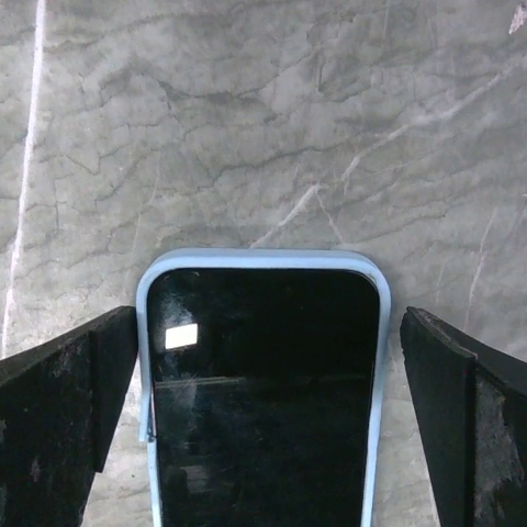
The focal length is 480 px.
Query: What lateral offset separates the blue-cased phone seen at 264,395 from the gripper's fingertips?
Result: left by 0.2 cm
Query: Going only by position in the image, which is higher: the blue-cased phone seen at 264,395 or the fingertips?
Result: the fingertips
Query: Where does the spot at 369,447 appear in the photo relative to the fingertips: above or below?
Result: below
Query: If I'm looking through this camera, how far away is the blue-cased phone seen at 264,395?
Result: 15.8 cm
